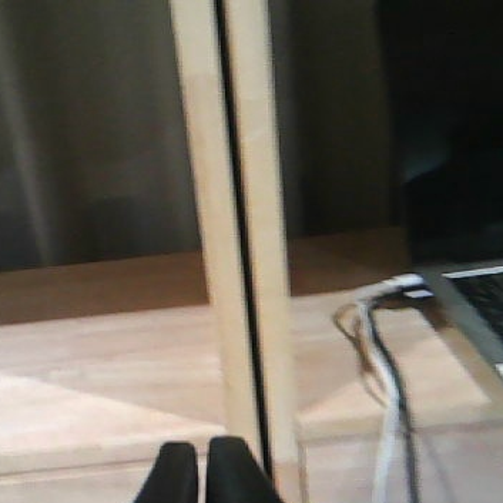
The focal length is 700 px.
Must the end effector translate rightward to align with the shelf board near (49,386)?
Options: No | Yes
No
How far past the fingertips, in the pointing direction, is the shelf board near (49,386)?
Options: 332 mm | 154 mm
332 mm
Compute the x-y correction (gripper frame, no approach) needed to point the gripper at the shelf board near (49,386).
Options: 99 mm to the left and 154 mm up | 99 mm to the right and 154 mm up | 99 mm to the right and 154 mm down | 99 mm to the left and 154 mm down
99 mm to the left and 154 mm down
